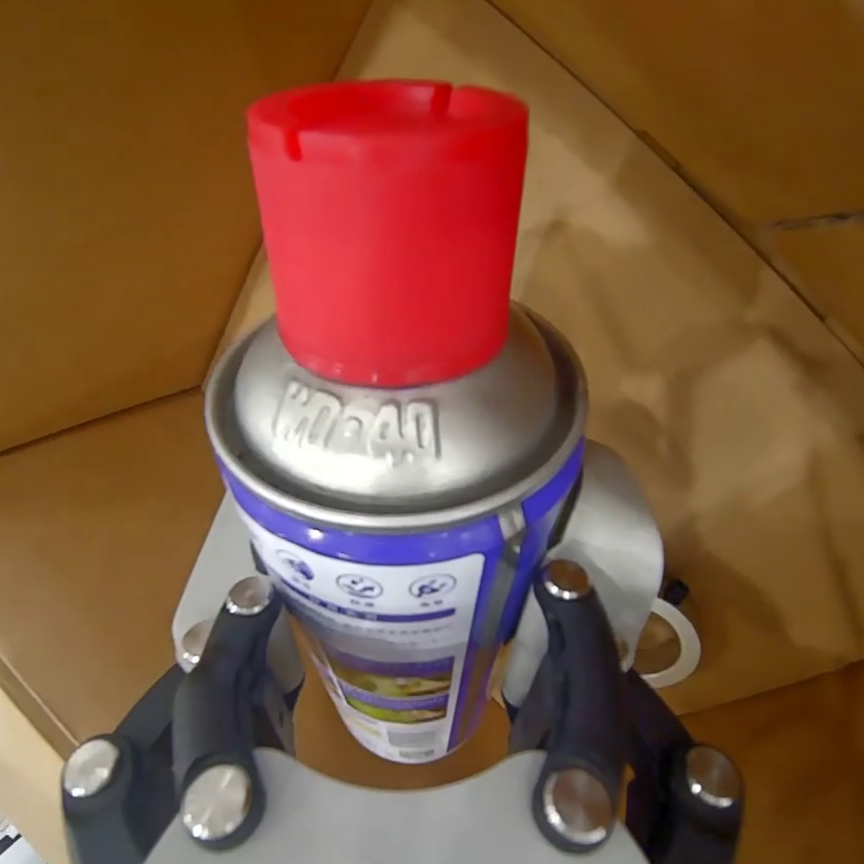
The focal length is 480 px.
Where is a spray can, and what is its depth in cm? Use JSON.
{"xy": [397, 431], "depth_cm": 6.1}
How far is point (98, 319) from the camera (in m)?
0.17
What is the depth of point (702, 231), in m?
0.13
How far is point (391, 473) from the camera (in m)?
0.06
